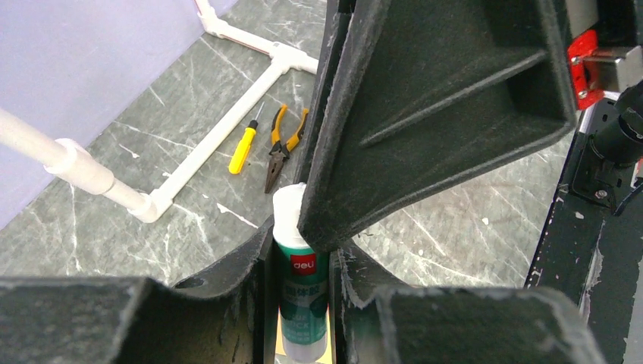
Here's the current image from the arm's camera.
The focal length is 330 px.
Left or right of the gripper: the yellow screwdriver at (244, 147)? left
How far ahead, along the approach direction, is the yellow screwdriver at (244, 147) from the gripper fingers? 29.8cm
